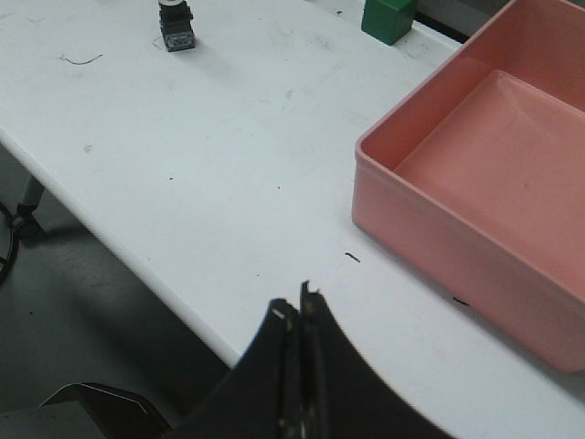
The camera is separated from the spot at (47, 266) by 46 inches.
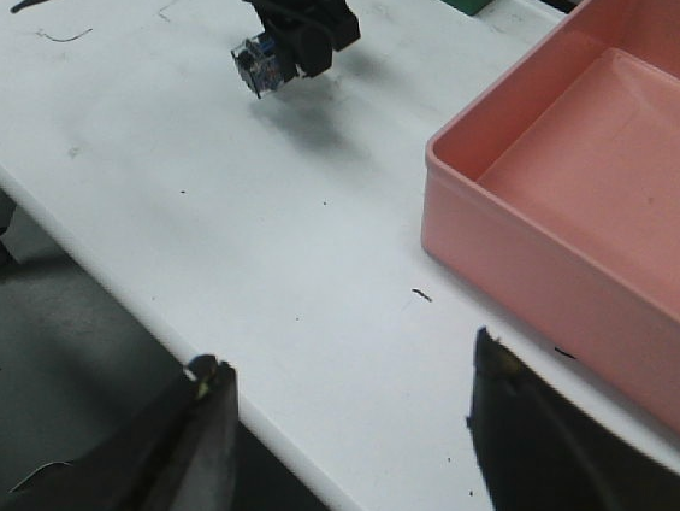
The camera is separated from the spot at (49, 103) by 19 inches.
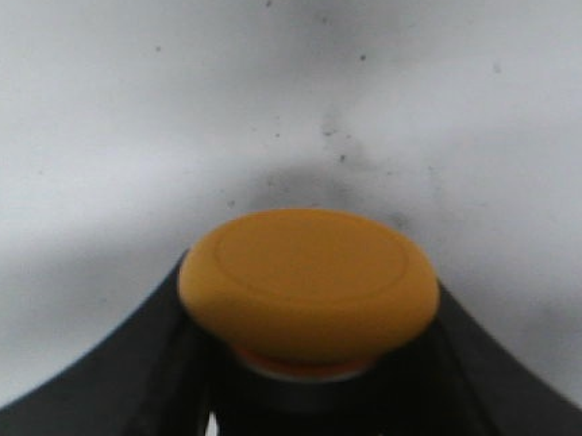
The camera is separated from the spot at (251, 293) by 4 inches.
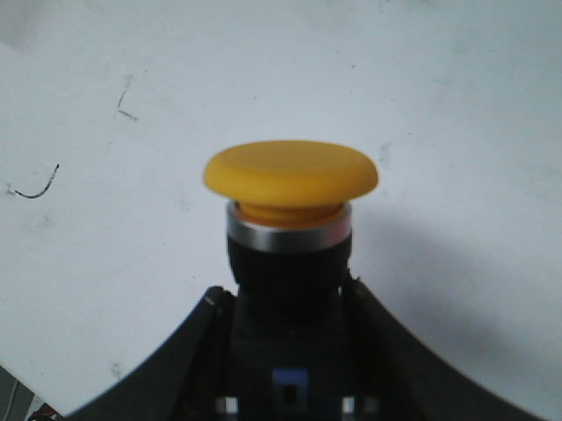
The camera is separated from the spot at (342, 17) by 11 inches.
